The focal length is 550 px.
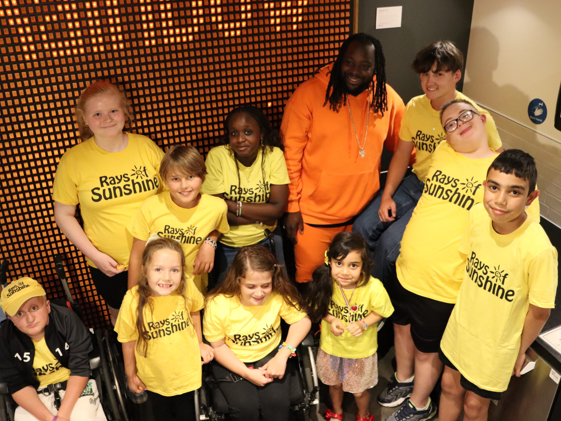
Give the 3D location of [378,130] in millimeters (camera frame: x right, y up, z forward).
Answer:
(611, 499, 3437)

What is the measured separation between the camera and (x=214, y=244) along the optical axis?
3.13 metres

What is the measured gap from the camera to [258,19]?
137 inches

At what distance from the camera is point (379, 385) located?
3.65 metres

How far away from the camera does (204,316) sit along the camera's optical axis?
3.02 m

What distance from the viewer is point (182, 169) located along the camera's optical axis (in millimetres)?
2912

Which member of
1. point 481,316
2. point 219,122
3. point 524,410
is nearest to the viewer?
point 481,316

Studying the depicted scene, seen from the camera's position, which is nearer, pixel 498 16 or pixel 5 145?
pixel 5 145

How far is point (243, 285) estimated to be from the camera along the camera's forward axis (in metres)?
2.93

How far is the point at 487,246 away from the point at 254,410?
1489 millimetres

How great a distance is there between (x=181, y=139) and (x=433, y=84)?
64.3 inches

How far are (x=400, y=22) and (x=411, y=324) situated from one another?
2.14 meters

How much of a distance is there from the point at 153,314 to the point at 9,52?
1.70 metres

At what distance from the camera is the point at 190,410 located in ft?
10.3

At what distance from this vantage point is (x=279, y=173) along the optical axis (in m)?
3.31

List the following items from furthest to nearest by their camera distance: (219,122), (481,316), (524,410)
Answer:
(219,122), (524,410), (481,316)

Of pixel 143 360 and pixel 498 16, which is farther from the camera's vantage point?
pixel 498 16

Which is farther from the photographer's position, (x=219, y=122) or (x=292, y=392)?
(x=219, y=122)

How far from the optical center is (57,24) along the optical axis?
122 inches

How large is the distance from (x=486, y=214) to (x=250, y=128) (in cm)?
137

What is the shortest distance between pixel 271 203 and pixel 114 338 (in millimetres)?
1487

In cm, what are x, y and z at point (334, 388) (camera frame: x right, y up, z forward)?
(32, -107, 328)

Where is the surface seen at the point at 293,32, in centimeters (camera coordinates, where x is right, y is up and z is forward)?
(8, 117, 359)
